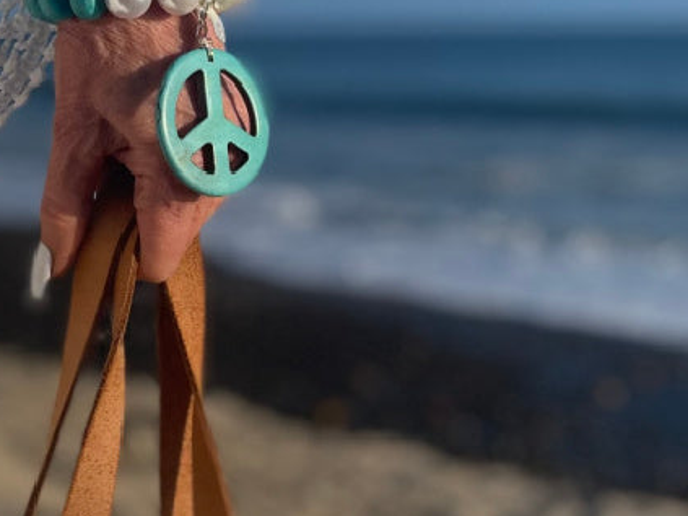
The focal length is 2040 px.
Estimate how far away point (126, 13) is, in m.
0.682
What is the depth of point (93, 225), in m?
0.720
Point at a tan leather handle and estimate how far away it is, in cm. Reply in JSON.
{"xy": [98, 508], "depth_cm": 72.0}
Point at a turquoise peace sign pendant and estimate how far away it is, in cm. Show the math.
Location: (213, 129)
Edge pixels: (200, 49), (223, 194)
Size in pixels = sqrt((223 - 200)**2 + (194 - 49)**2) = 147 px
Actual size ~ 4.9 cm
Depth = focal length * actual size / size in pixels = 2040 * 4.9 / 147 = 68.0 cm
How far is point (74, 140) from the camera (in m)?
0.710
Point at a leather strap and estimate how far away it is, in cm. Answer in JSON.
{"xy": [70, 367], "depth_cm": 73.6}
